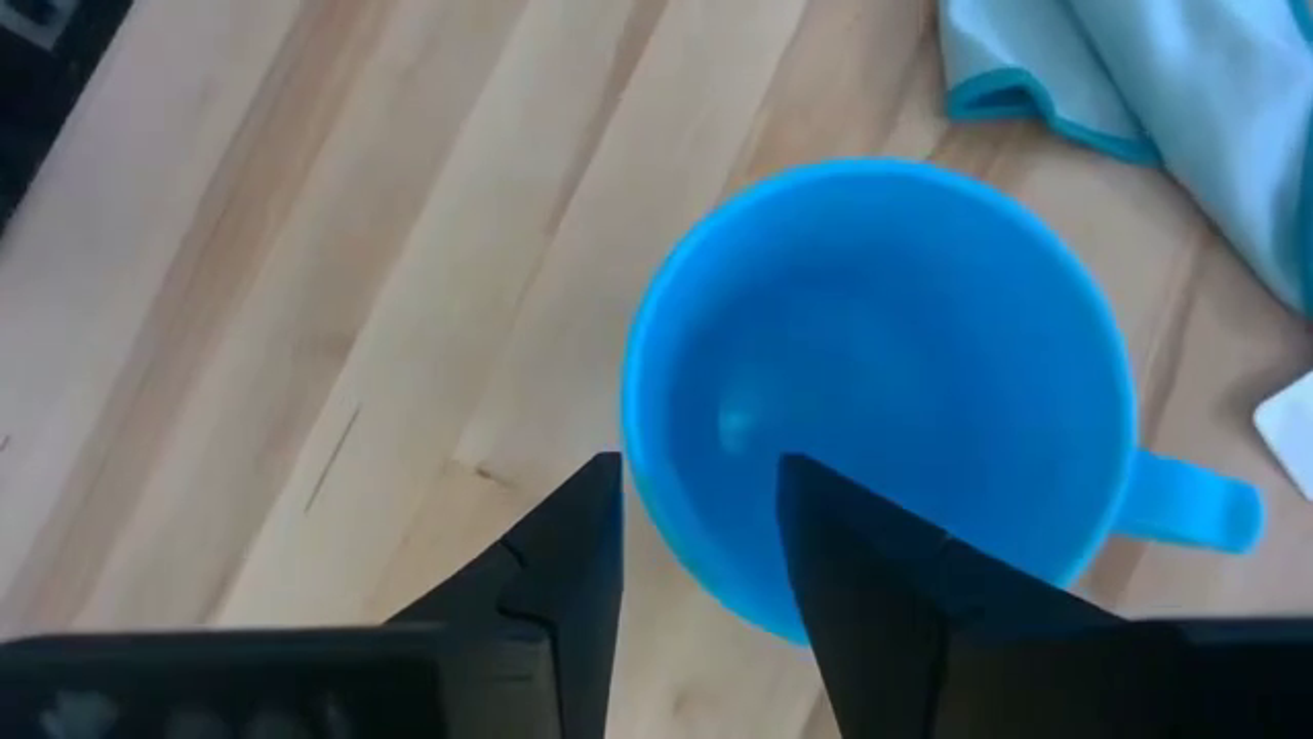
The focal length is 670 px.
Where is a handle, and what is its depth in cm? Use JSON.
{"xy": [1186, 506], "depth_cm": 11.7}
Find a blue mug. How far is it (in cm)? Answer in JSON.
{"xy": [872, 331], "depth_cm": 16.2}
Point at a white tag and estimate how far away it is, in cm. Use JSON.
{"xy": [1283, 417], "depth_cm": 18.8}
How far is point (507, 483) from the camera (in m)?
0.207
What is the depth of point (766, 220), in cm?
12.1
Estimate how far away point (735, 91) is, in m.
0.220
